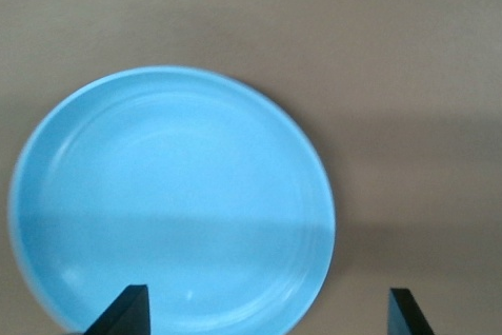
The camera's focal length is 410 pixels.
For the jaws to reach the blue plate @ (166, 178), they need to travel 7.4 centimetres to the left, 2.9 centimetres up and 10.5 centimetres forward.
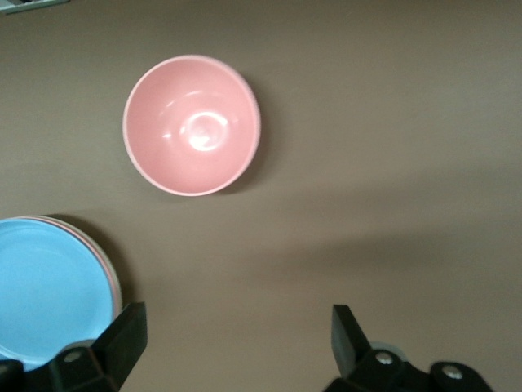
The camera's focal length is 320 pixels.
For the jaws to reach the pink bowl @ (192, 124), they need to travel 6.5 centimetres to the left, 11.8 centimetres up and 20.2 centimetres forward.
